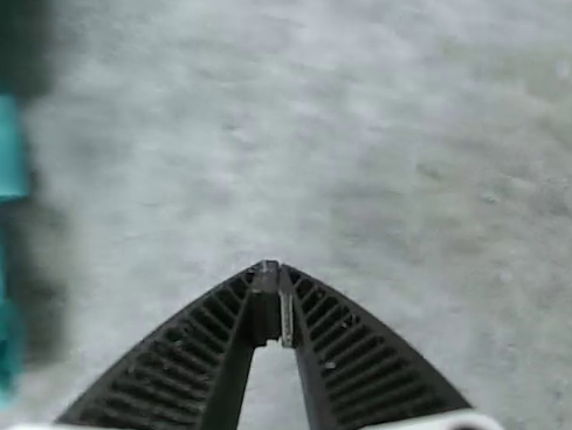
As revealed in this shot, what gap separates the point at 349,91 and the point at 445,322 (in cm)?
7.1

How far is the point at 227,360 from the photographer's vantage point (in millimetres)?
97

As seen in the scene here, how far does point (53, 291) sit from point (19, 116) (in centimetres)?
4.9

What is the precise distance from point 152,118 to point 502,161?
96mm

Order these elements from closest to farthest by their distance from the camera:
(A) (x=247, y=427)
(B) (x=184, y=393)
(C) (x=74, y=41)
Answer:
1. (B) (x=184, y=393)
2. (C) (x=74, y=41)
3. (A) (x=247, y=427)

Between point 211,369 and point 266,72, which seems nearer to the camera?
point 211,369

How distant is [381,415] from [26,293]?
11.4 cm

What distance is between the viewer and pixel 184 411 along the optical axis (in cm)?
8.5

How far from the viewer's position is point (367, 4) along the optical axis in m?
0.137

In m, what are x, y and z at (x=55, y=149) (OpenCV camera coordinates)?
(-0.063, -0.018, 0.146)

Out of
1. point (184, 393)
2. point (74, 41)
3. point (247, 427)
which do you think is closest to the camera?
point (184, 393)

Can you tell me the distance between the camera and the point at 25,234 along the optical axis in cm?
15.1

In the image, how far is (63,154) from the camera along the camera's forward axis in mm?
147

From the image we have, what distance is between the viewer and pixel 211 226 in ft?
0.491

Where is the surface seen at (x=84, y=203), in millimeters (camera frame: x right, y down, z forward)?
(-55, -3, 149)

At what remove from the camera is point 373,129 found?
0.144 metres

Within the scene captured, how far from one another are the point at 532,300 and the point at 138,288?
112 millimetres

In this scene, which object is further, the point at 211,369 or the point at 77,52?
the point at 77,52

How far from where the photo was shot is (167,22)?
139mm

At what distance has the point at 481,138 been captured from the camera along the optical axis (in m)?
0.143

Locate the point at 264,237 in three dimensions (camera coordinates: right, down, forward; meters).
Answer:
(-0.006, 0.006, 0.150)
